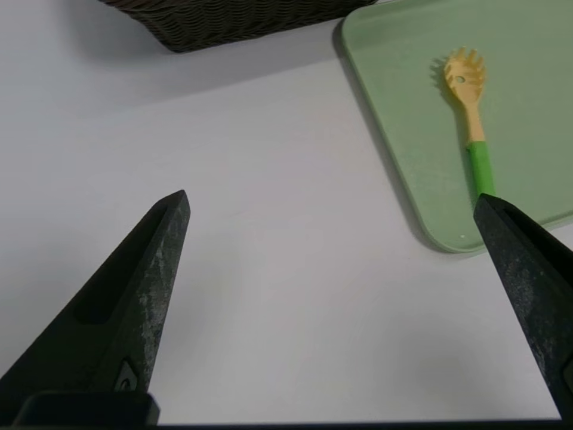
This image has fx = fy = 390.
The camera is separated from the surface at column 461, row 70 by 36.6 centimeters.
The camera is separated from the surface at column 478, row 291 by 31.0 centimeters.
The camera is separated from the surface at column 277, row 26 by 38.5 centimeters.
The camera is separated from the surface at column 356, row 80 by 37.8 centimeters.
The camera is separated from the surface at column 75, row 245 by 32.7 centimeters.
The camera is separated from the surface at column 501, row 359 by 29.3 centimeters.
The 3D distance between the surface at column 461, row 70 and the surface at column 75, row 245 comes to 38.6 centimeters.
The z-distance from the camera to the surface at column 222, row 80 is 37.9 centimeters.
